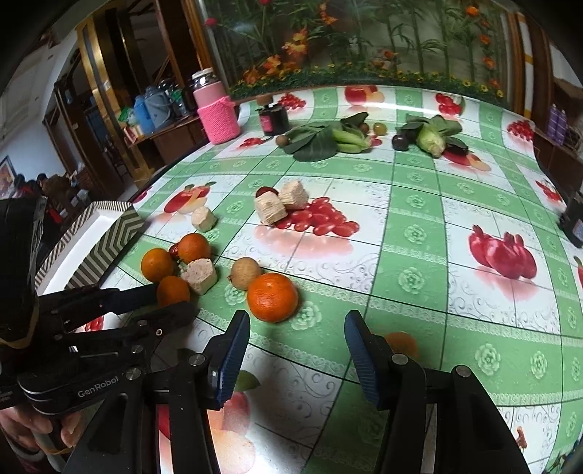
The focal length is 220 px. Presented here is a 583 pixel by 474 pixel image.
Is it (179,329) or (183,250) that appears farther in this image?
(183,250)

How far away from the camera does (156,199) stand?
1.089 feet

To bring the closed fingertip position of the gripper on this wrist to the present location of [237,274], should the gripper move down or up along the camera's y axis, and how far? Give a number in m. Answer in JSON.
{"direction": "up", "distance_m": 0.026}

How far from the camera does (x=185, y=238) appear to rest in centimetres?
18.6

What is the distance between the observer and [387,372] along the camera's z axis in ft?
0.227

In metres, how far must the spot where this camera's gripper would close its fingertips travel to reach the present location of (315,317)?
0.023

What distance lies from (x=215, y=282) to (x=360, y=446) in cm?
16.2

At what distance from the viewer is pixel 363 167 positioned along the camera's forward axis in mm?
259

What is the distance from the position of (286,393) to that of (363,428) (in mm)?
50

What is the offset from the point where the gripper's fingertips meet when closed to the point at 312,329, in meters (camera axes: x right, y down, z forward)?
(0.011, 0.009, 0.012)

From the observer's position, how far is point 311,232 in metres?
0.199

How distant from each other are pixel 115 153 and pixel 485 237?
480.1 cm

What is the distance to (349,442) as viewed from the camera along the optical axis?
0.089 metres

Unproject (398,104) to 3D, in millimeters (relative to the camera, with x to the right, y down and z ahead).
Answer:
(227, -334, 361)

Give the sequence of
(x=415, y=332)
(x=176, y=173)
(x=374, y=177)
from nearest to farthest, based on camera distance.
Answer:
(x=415, y=332) → (x=374, y=177) → (x=176, y=173)

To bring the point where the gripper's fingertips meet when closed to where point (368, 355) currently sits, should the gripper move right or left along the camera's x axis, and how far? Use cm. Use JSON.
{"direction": "right", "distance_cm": 2.9}

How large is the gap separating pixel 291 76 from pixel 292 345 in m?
1.346

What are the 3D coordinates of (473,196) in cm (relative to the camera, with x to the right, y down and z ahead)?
(21.2, -7.4, 19.3)

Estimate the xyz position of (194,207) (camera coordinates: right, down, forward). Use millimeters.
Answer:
(-133, -70, 276)

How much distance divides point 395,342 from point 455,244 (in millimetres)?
111

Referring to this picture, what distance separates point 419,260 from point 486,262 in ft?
0.225

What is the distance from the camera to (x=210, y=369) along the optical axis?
7.0 centimetres

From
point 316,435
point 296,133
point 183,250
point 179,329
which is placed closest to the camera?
point 316,435

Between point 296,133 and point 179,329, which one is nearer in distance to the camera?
point 179,329

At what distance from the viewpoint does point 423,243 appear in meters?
0.167

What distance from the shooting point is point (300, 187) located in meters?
0.217

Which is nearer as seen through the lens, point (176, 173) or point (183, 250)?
point (183, 250)
